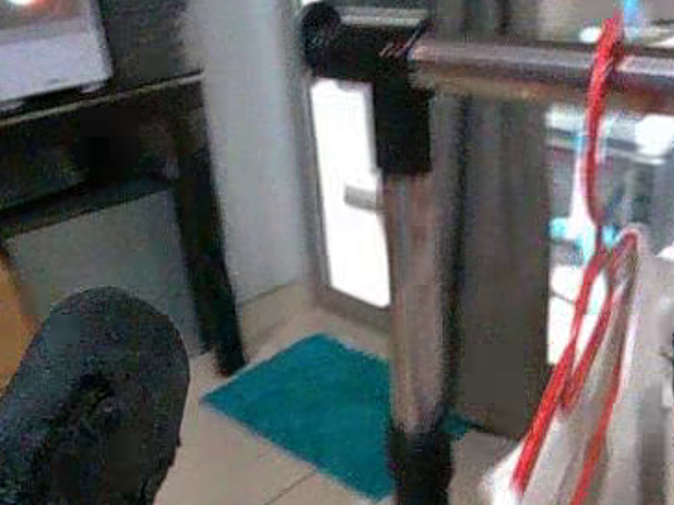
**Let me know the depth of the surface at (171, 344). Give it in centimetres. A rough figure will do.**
10 centimetres.

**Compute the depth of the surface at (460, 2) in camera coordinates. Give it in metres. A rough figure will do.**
1.04 metres.

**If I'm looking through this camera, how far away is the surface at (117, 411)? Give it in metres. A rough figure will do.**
0.08 metres.

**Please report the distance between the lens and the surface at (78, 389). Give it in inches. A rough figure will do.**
3 inches.

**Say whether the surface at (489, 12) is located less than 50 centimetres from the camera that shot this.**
No.

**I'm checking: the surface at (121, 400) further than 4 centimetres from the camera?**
Yes.

